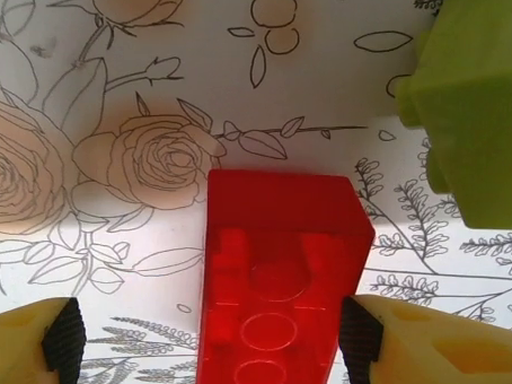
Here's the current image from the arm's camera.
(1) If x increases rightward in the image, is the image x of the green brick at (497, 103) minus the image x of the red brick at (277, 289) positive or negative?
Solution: positive
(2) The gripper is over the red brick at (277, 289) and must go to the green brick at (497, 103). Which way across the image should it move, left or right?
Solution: right
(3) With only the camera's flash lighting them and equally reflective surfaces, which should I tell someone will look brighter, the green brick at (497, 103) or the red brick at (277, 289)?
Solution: the green brick
